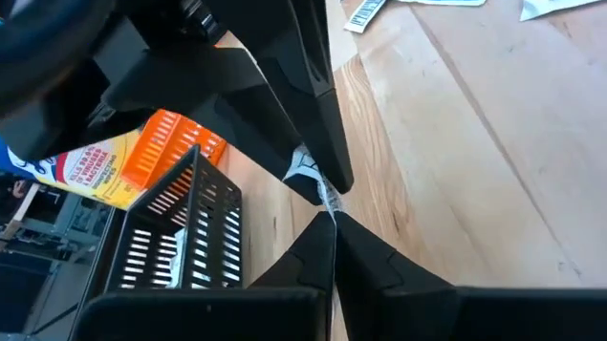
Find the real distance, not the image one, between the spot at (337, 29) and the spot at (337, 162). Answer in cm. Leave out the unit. 20.1
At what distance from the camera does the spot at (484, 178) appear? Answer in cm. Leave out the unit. 13.1
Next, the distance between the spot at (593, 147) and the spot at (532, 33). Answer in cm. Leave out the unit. 6.5
